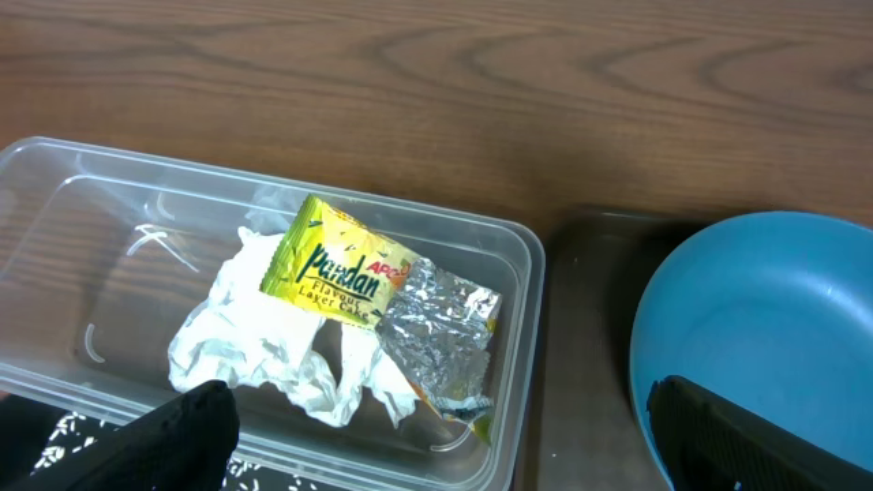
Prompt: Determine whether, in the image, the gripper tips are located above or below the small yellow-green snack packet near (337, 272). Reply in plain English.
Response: In the image, the gripper tips are below the small yellow-green snack packet near (337, 272).

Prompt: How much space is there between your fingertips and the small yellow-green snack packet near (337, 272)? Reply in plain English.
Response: Distance from the claw tips to the small yellow-green snack packet near (337, 272) is estimated at 15.7cm.

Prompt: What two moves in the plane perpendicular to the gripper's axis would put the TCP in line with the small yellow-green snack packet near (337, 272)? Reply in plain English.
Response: The alignment correction needed for the small yellow-green snack packet near (337, 272) in gripper coordinates is 5.5cm left and 4.7cm down.

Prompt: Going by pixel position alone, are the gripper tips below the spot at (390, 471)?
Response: No.

